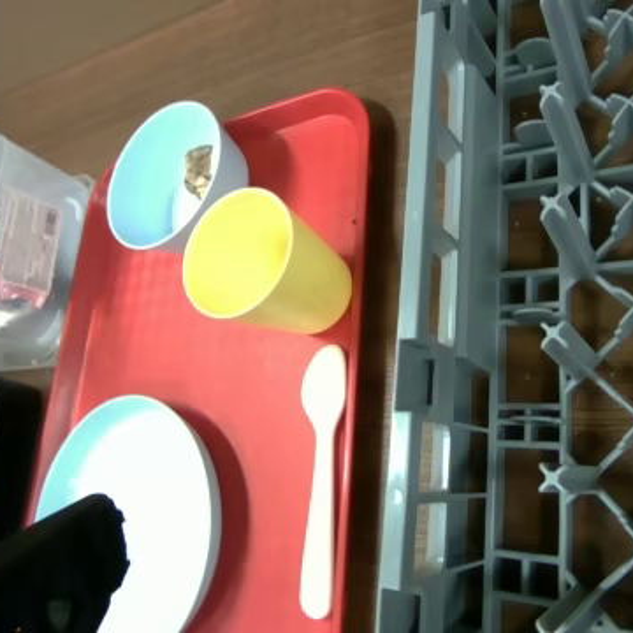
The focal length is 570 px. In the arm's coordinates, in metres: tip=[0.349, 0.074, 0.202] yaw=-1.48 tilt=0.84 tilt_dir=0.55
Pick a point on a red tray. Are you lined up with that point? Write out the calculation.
Red tray: pixel (218, 368)
Where the gripper would land if it went straight down: (584, 503)
Offset right in the image ≈ -0.246 m
Offset up in the image ≈ 0.089 m
Image right, in the arm's axes = (cos(yaw), sin(yaw)) = (cos(-1.48), sin(-1.48)) = (0.091, -0.996)
Image up, in the arm's axes = (-sin(yaw), cos(yaw)) = (0.996, 0.091)
Move = offset right × image right + offset up × image up = -0.246 × (0.091, -0.996) + 0.089 × (0.996, 0.091) = (0.066, 0.253) m
Goal = tip + move = (0.349, 0.074) + (0.066, 0.253) = (0.415, 0.327) m
Distance to move = √(0.066² + 0.253²) = 0.261 m
Lined up (within 0.02 m)? 0.261 ≥ 0.02, so no
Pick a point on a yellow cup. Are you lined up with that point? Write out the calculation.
Yellow cup: pixel (298, 291)
Where the gripper would land if it went straight down: (584, 503)
Offset right in the image ≈ -0.133 m
Offset up in the image ≈ 0.109 m
Image right, in the arm's axes = (cos(yaw), sin(yaw)) = (cos(-1.48), sin(-1.48)) = (0.091, -0.996)
Image up, in the arm's axes = (-sin(yaw), cos(yaw)) = (0.996, 0.091)
Move = offset right × image right + offset up × image up = -0.133 × (0.091, -0.996) + 0.109 × (0.996, 0.091) = (0.096, 0.142) m
Goal = tip + move = (0.349, 0.074) + (0.096, 0.142) = (0.445, 0.216) m
Distance to move = √(0.096² + 0.142²) = 0.171 m
Lined up (within 0.02 m)? 0.171 ≥ 0.02, so no
